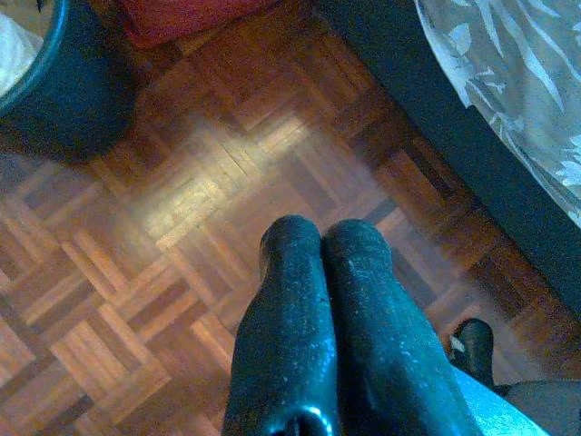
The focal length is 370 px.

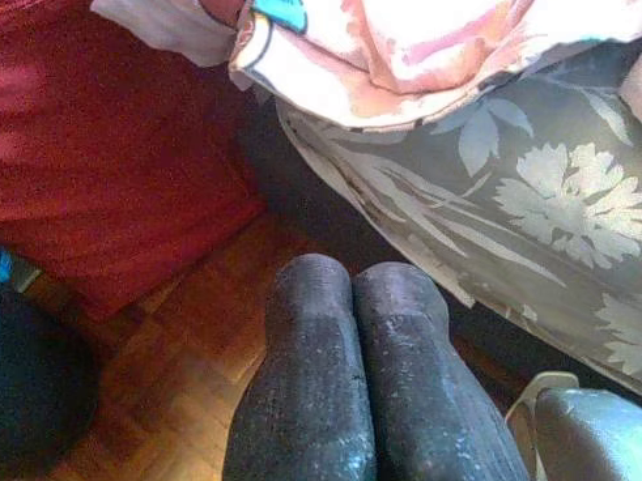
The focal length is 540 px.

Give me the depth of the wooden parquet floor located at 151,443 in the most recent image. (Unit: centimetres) 73.9 centimetres
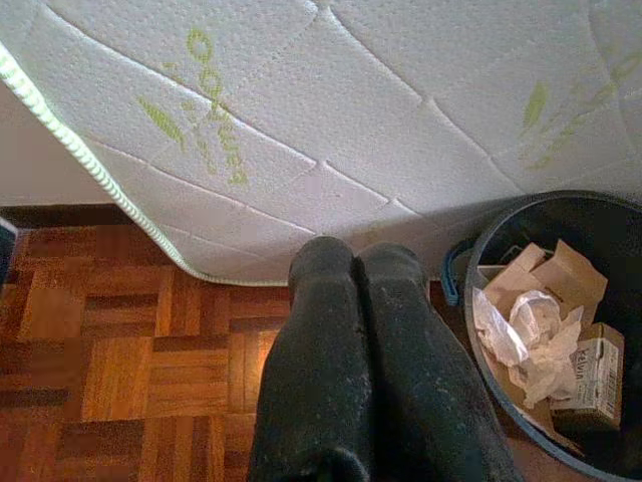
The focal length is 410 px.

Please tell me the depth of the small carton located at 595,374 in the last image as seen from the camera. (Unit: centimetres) 50.6 centimetres
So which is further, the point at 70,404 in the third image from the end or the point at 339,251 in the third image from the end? the point at 70,404 in the third image from the end
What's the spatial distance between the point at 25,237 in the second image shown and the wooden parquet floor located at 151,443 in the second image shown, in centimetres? 34.2 centimetres
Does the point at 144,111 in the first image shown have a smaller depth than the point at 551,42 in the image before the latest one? no
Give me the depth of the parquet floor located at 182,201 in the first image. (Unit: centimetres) 66.5 centimetres
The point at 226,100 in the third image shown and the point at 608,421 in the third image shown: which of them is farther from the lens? the point at 608,421 in the third image shown
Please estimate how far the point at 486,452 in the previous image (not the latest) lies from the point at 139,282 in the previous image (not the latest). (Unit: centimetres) 80.2 centimetres
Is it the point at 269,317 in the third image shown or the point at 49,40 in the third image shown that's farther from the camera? the point at 269,317 in the third image shown
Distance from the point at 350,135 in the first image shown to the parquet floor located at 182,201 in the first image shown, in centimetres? 33.0 centimetres
